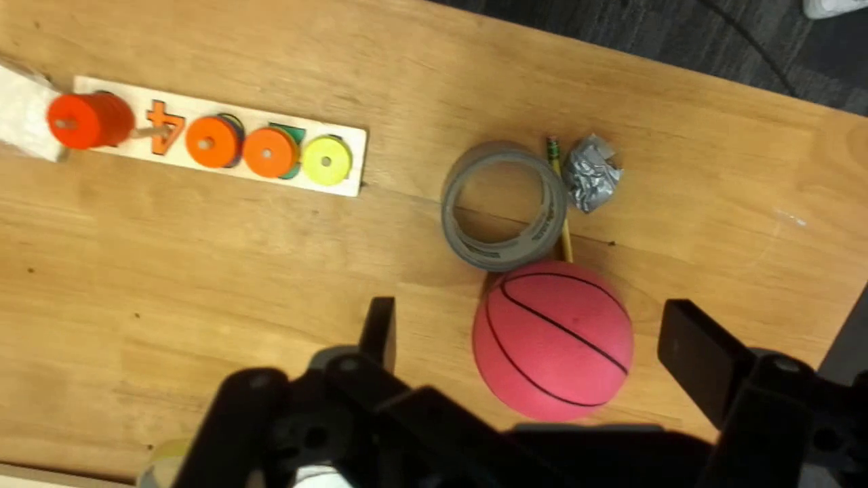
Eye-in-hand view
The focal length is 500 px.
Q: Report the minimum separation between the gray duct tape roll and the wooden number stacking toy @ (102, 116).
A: Around 6.8 cm.
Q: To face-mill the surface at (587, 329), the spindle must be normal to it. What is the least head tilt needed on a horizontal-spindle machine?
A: Around 56 degrees.
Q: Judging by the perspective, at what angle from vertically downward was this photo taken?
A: Around 17 degrees.
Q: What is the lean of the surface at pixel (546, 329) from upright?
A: Around 54 degrees.
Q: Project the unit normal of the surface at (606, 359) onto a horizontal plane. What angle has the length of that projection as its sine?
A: Around 25 degrees.
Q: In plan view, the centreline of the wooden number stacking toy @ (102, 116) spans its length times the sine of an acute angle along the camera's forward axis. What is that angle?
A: Around 10 degrees.
